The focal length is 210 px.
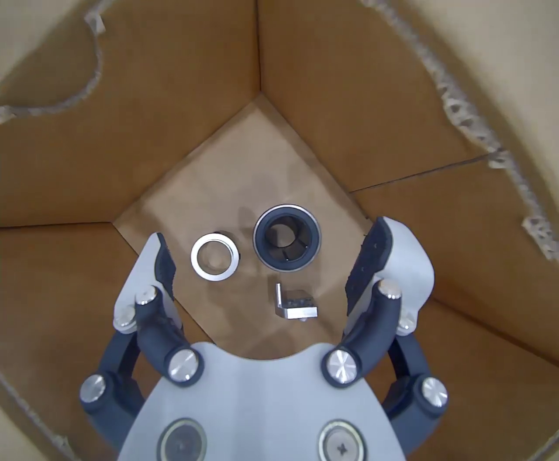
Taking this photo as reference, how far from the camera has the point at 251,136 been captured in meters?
0.217

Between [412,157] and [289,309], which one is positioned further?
[289,309]

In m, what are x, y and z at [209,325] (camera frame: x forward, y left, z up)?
(0.226, 0.069, -0.114)

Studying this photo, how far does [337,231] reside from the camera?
21.9 cm

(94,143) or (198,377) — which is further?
(94,143)

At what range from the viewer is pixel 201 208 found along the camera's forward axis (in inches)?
8.69

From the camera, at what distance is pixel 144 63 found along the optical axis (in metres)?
0.108

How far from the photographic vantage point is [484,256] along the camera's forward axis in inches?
4.03

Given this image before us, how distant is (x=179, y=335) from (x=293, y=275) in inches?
6.42

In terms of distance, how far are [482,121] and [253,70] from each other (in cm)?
17.0

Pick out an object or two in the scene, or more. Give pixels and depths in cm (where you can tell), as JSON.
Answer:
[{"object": "silver ring", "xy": [215, 256]}, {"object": "small L-shaped metal bracket", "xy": [294, 303], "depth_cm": 21.1}]

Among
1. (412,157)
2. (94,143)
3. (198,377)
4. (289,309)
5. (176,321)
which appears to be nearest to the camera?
(198,377)

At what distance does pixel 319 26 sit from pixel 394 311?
0.411 feet

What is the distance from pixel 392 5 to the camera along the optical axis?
62 mm

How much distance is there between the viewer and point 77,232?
0.177 meters

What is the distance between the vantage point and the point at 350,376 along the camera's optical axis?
53 millimetres

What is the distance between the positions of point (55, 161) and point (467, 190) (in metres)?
0.222

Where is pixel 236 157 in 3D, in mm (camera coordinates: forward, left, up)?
(218, 38, 67)
